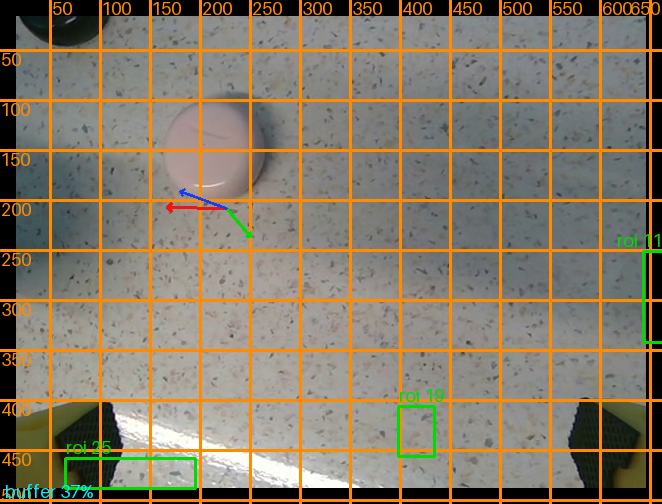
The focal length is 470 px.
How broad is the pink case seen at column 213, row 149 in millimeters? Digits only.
49
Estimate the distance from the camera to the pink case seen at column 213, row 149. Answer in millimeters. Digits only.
217
